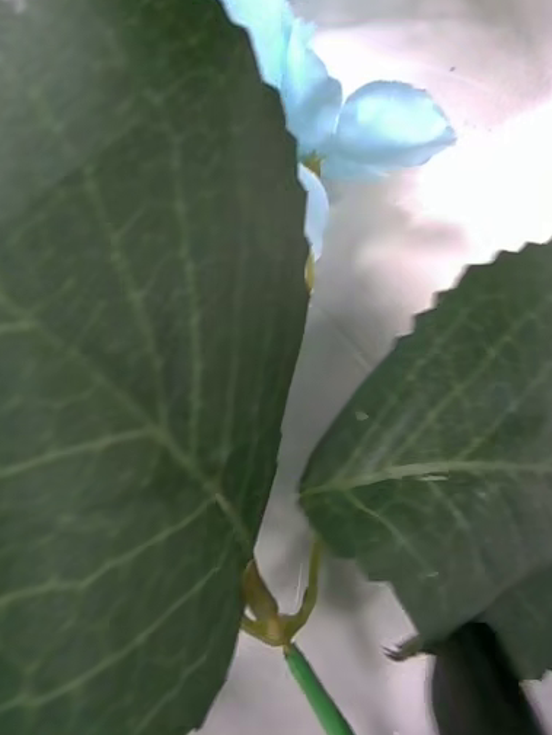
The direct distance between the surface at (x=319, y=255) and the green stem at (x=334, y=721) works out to 9.5cm.
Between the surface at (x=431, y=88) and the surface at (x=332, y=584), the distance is 12.3cm.
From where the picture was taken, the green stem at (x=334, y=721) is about 10.5cm away.
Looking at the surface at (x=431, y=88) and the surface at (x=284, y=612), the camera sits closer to the surface at (x=284, y=612).
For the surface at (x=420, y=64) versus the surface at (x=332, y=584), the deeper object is the surface at (x=420, y=64).
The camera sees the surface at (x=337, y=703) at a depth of 11.2cm.
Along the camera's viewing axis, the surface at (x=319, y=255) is 13.2cm out.
